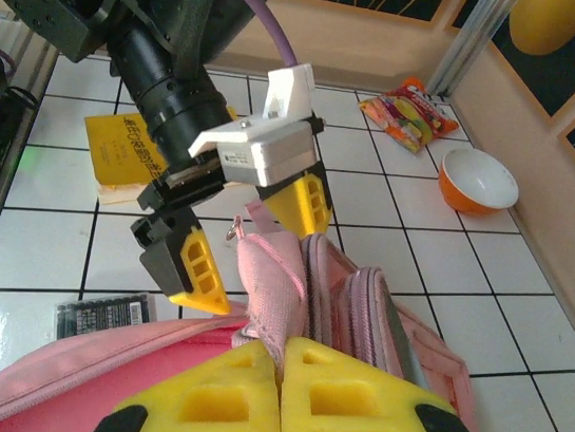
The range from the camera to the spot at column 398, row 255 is 55.4 centimeters.
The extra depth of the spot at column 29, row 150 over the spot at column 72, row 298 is 9.1 centimeters.
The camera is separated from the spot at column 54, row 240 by 43.9 centimeters.
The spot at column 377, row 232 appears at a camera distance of 56.7 centimeters.
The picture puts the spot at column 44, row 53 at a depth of 61.1 centimeters.
